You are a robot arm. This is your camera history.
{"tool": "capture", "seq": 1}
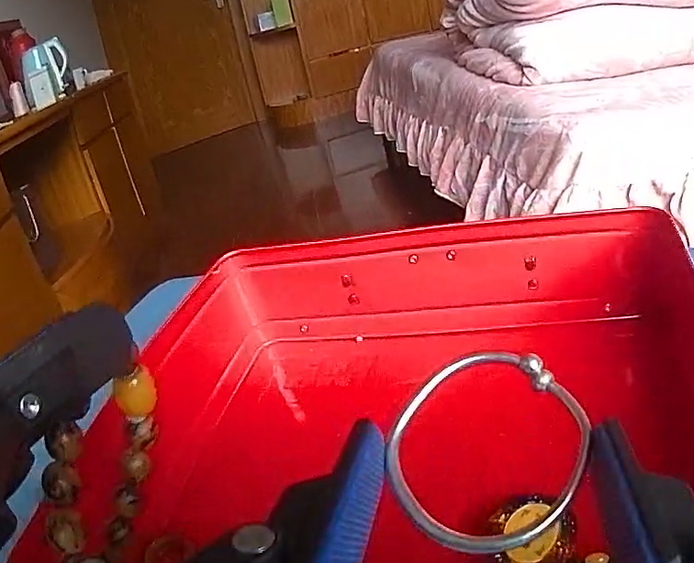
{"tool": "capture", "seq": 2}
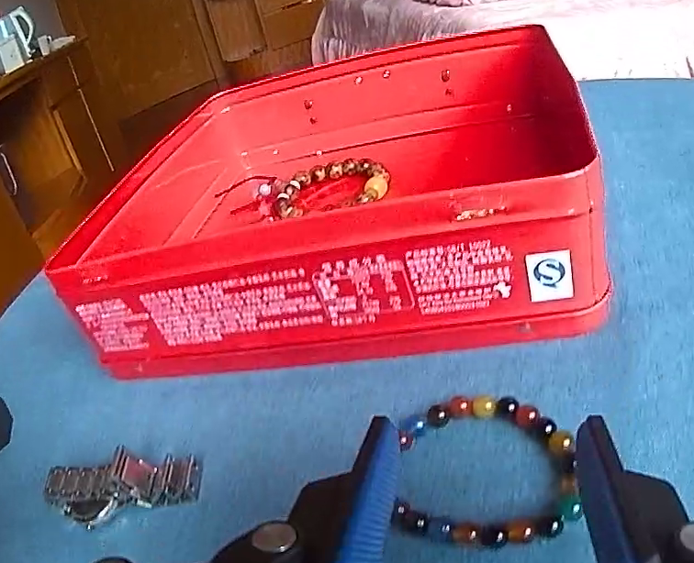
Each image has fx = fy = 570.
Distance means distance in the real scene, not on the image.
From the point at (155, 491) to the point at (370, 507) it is 13cm.
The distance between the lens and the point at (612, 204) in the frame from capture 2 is 26cm.
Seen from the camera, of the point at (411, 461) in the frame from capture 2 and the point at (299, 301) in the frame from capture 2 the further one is the point at (299, 301) in the frame from capture 2.
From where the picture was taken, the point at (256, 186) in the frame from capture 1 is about 258cm away.
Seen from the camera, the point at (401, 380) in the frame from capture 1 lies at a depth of 29cm.
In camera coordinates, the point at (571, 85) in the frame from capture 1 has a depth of 92cm.
